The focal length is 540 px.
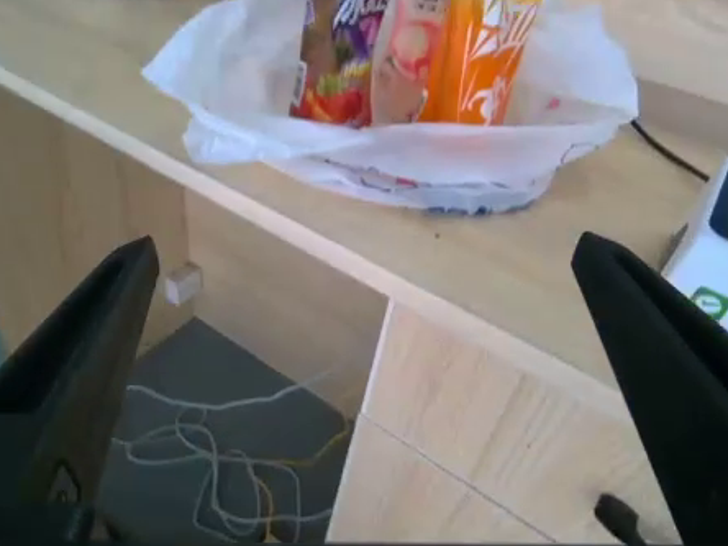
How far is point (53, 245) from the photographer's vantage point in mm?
1061

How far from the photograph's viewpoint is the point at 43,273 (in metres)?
1.076

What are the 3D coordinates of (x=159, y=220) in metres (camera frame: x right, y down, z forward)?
(-0.487, -0.124, 1.252)

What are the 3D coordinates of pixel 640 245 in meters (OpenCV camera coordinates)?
(0.191, -0.019, 0.386)

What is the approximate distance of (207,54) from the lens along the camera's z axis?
384mm

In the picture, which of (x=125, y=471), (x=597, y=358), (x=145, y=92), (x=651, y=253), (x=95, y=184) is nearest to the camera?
(x=597, y=358)

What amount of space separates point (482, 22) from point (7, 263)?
3.355 ft

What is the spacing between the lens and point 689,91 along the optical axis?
0.653m

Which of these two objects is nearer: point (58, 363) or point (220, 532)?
point (58, 363)

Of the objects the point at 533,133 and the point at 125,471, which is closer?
the point at 533,133

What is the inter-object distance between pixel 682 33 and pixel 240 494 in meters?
1.165

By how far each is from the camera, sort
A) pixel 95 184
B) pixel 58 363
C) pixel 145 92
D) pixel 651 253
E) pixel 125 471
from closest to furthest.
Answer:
pixel 58 363 < pixel 651 253 < pixel 145 92 < pixel 95 184 < pixel 125 471

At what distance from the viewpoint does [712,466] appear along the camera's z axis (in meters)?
0.082

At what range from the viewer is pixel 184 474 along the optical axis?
1.239 metres

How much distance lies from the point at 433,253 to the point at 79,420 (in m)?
0.291

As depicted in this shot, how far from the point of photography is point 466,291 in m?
0.331

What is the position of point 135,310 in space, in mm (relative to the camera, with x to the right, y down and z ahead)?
(-47, 8, 106)

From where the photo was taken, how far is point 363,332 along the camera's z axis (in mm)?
1133

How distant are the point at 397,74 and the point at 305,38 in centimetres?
12.6

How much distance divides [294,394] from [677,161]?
1069mm

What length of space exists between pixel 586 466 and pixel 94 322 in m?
0.320

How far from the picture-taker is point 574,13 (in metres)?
0.435

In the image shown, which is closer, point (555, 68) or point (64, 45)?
point (555, 68)
